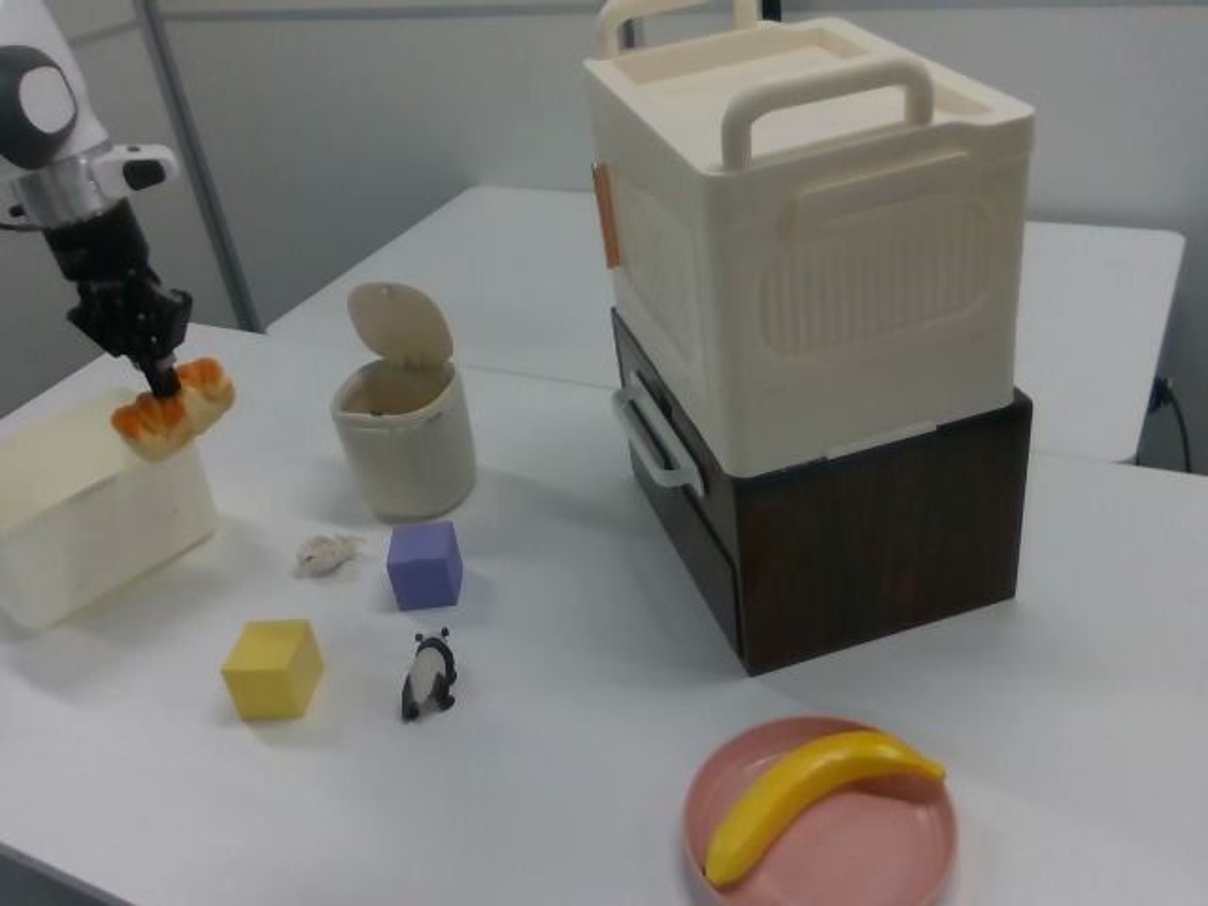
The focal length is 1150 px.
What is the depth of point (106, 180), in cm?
94.6
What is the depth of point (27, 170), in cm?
85.8
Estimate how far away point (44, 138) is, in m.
0.850
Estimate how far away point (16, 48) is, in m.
0.858
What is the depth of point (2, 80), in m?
0.820
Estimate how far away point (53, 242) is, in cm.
96.5
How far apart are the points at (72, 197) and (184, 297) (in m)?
0.120
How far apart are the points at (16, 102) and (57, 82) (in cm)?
5.9
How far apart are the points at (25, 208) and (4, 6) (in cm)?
15.9
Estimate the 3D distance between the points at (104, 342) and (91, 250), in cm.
11.2
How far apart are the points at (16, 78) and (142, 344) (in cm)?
26.8
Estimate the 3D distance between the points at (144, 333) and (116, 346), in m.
0.044
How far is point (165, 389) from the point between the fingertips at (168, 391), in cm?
1.6
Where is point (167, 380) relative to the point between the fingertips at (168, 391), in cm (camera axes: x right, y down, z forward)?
0.5, -0.9, -1.7
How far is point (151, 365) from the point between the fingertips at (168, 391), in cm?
3.6
